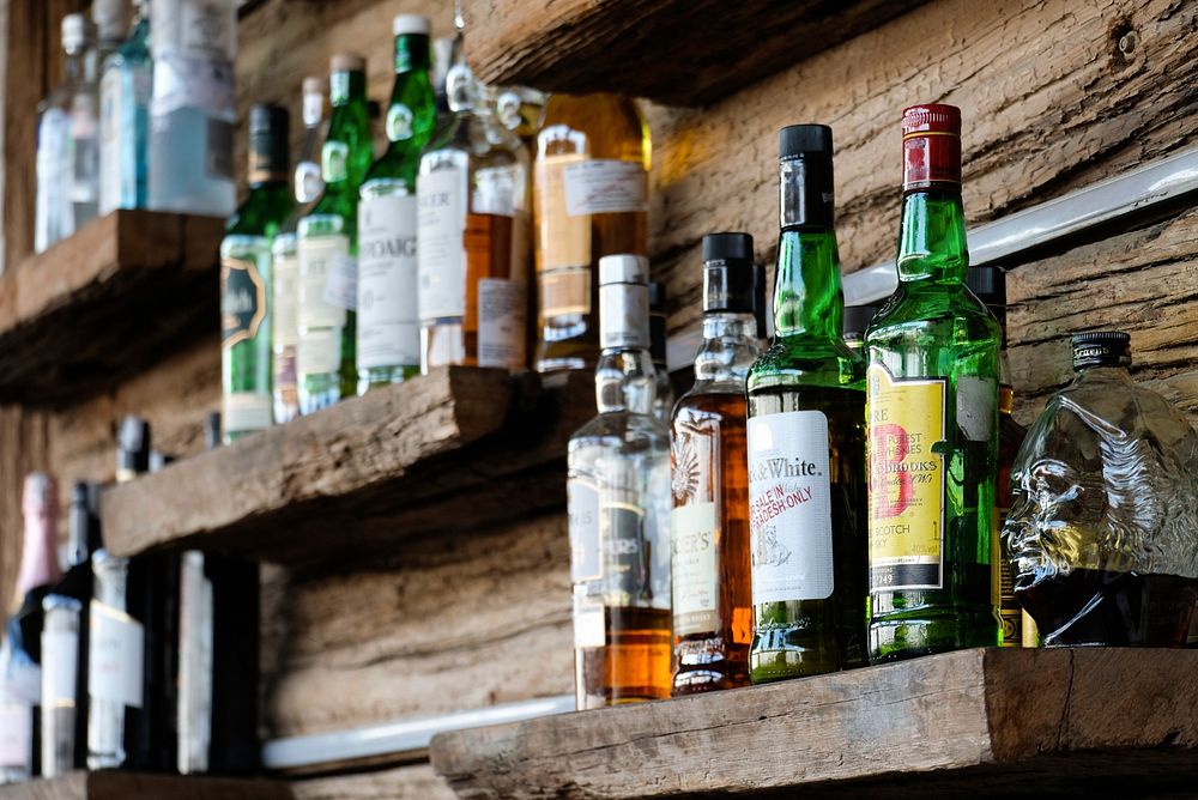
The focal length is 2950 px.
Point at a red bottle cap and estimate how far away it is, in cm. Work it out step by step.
Pixel: (931, 146)
Opposite edges: (926, 188), (935, 103)
Size in the image = sqrt((935 - 926)^2 + (188 - 103)^2) = 85 px
Physical size ≈ 4.5 cm
Distance from the camera = focal length * physical size / size in the image = 2950 * 4.5 / 85 = 156.2 cm
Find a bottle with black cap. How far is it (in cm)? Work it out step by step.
Pixel: (805, 441)
Opposite edges: (800, 676), (805, 125)
Size in the image = sqrt((805 - 800)^2 + (676 - 125)^2) = 551 px
Physical size ≈ 30.1 cm
Distance from the camera = focal length * physical size / size in the image = 2950 * 30.1 / 551 = 161.2 cm
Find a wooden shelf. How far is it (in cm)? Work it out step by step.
Pixel: (364, 471)
Opposite edges: (106, 532), (591, 413)
Size in the image = sqrt((591 - 106)^2 + (532 - 413)^2) = 499 px
Physical size ≈ 35.5 cm
Distance from the camera = focal length * physical size / size in the image = 2950 * 35.5 / 499 = 209.9 cm
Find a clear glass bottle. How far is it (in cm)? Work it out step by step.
Pixel: (621, 510)
Opposite edges: (621, 701), (624, 255)
Size in the image = sqrt((624 - 621)^2 + (701 - 255)^2) = 446 px
Physical size ≈ 27.4 cm
Distance from the camera = focal length * physical size / size in the image = 2950 * 27.4 / 446 = 181.2 cm
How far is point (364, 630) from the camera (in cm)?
242.2
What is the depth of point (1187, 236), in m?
1.641
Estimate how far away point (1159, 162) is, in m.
1.645
